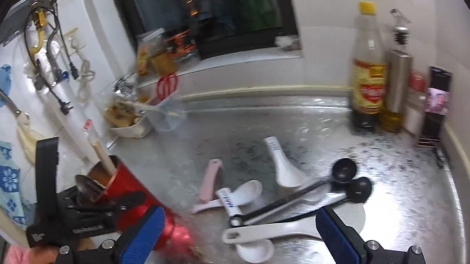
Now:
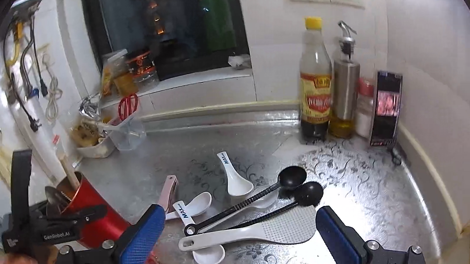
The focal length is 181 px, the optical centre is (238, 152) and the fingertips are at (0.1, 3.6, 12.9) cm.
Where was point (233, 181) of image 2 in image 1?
[283, 170]
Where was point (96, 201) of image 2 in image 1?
[133, 187]
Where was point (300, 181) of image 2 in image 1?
[351, 176]
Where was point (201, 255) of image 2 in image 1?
[245, 249]
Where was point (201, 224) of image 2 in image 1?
[248, 215]
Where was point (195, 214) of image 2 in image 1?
[242, 203]
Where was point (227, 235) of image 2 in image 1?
[274, 229]
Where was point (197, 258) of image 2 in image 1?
[241, 252]
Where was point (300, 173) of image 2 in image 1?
[352, 167]
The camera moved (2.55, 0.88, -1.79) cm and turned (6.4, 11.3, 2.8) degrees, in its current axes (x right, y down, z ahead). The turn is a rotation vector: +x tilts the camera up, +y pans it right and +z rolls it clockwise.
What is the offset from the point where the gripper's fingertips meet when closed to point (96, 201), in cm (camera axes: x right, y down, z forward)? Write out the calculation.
In image 1: (133, 187)
Lens distortion: too large to triangulate
Depth ≈ 18.1 cm
Right of the camera ≈ -19.1 cm
Down from the camera ≈ 6.7 cm
From the fingertips = (right, down, depth) − fingertips = (-19.1, 6.7, 18.1) − (0.1, 3.6, 12.9) = (-19.2, 3.1, 5.2) cm
Between the fingers? no
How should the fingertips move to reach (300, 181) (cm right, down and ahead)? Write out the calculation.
In image 1: (351, 176)
Lens distortion: too large to triangulate
Depth ≈ 26.0 cm
Right of the camera ≈ 9.4 cm
Down from the camera ≈ 4.5 cm
From the fingertips = (right, down, depth) − fingertips = (9.4, 4.5, 26.0) − (0.1, 3.6, 12.9) = (9.3, 0.9, 13.1) cm
Between the fingers? no
